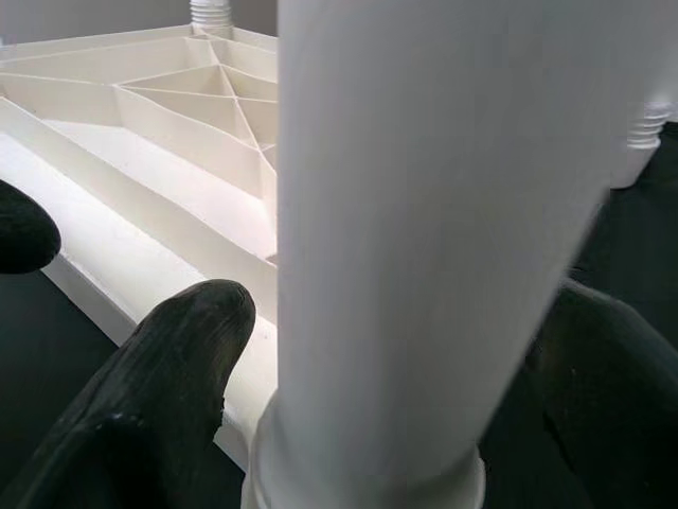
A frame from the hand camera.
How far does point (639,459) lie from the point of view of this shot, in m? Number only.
0.060
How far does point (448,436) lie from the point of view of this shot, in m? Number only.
0.067
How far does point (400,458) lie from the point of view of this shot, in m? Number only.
0.066
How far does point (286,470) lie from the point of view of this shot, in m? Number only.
0.079
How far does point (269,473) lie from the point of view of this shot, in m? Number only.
0.084
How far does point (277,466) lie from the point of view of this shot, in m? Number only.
0.082
